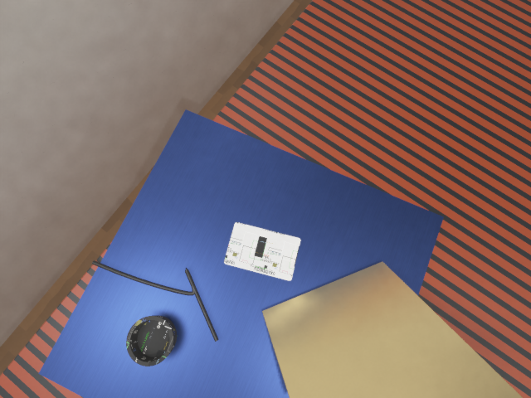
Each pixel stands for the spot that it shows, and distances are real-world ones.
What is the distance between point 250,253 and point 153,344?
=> 153 millimeters.
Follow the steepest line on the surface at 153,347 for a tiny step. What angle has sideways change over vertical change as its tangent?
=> 90 deg.
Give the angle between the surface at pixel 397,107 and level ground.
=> 0 deg.
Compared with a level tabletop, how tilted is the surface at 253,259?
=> 0 deg.
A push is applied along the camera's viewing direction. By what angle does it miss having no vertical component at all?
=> 76 deg.
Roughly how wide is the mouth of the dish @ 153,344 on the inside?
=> 44 millimeters.
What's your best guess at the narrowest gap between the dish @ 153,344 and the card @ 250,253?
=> 90 millimeters.
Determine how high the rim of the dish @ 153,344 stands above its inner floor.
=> 18 millimeters.
